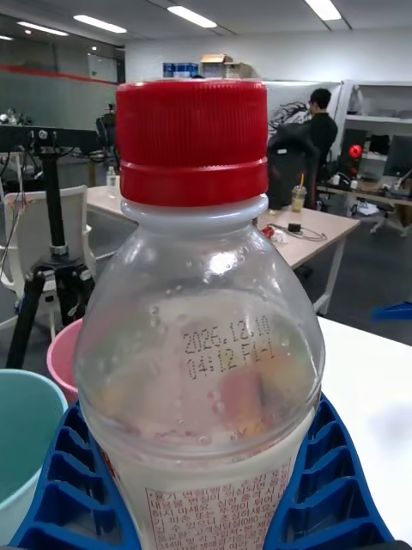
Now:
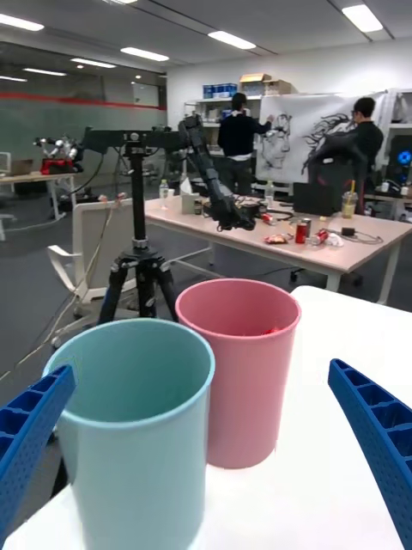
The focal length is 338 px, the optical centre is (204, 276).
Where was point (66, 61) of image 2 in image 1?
[12, 24]
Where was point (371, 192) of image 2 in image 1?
[323, 185]
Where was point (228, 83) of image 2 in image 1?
[189, 63]
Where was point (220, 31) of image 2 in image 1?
[180, 6]
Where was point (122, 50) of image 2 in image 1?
[75, 17]
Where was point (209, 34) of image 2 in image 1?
[169, 9]
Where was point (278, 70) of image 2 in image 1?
[240, 52]
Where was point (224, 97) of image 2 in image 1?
[184, 77]
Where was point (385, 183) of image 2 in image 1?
[336, 176]
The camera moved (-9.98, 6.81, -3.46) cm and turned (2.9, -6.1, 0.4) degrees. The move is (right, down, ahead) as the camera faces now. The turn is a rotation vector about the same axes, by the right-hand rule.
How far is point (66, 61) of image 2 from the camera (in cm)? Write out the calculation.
In image 1: (12, 24)
Lens distortion: small
Without the rotation = (12, 24) rotated by (-2.9, 6.1, -0.4) degrees = (61, 63)
Shift in x = 61 - 66 = -5 px, too small to triangulate
Estimated depth ≈ 655.8 cm
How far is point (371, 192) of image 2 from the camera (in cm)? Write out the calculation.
In image 1: (323, 185)
Lens distortion: small
Without the rotation = (323, 185) rotated by (-2.9, 6.1, -0.4) degrees = (363, 199)
Shift in x = 363 - 371 = -8 px, too small to triangulate
Estimated depth ≈ 332.3 cm
